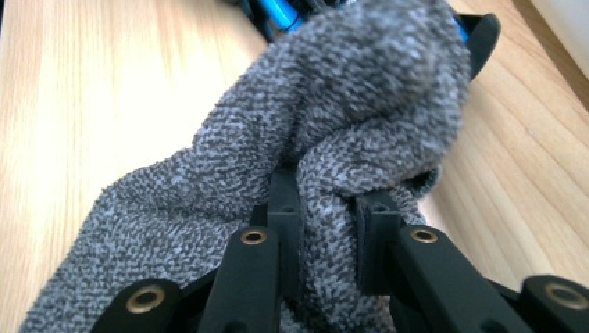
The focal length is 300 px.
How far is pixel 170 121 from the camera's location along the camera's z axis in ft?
0.458

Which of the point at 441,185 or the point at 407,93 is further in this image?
the point at 441,185

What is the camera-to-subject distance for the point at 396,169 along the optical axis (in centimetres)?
7.9

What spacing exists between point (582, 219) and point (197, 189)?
0.144 m

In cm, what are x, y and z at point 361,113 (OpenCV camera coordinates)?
(1.7, -1.3, 7.6)

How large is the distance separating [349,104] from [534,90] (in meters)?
0.119

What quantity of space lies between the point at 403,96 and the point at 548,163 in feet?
0.326

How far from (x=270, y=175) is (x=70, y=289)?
6.3 centimetres

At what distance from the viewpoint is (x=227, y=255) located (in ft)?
0.201

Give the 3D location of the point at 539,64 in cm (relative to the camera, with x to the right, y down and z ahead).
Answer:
(11.9, -4.9, 14.6)

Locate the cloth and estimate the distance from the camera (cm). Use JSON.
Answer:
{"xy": [334, 154], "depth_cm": 8.1}

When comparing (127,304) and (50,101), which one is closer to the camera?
(127,304)

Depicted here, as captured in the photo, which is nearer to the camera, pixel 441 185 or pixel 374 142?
pixel 374 142

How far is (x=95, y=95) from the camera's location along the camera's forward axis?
5.76 inches

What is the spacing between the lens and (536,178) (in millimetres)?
124

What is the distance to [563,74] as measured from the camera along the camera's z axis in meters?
0.143

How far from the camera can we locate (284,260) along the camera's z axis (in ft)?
0.236

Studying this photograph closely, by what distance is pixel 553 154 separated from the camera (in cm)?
12.7
